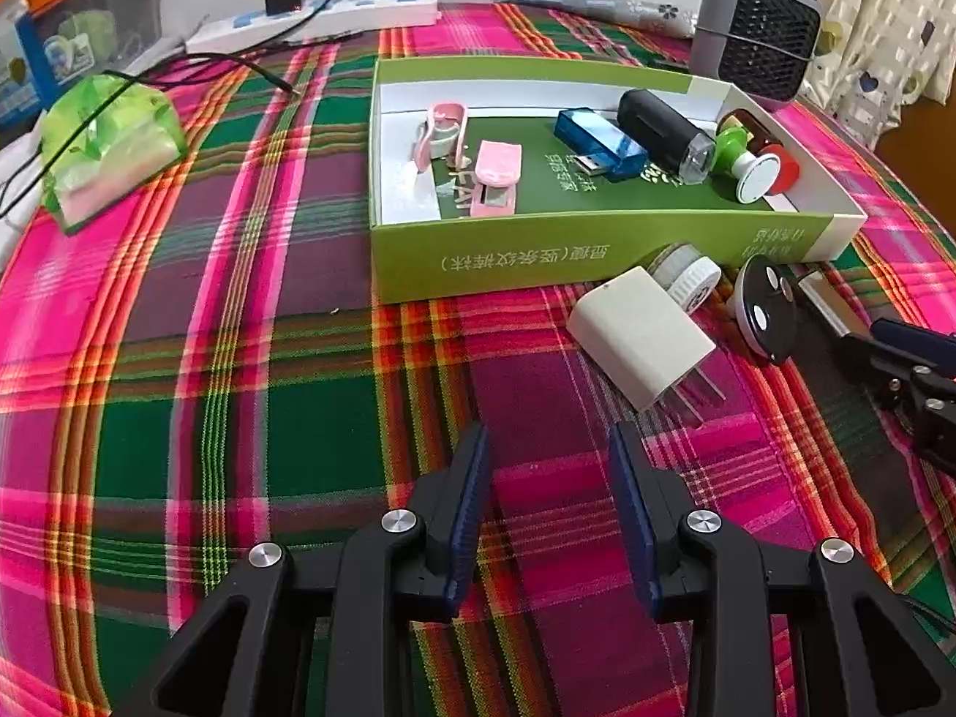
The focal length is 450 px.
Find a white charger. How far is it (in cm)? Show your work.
Location: (626, 322)
Edges: (614, 384), (688, 316)
Size in pixels = sqrt((688 - 614)**2 + (384 - 316)**2) = 100 px
Real size ~ 3.3 cm
Distance = focal length * real size / size in pixels = 450 * 3.3 / 100 = 14.8 cm
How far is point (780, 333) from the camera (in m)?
0.156
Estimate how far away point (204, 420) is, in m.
0.111
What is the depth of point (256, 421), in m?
0.116
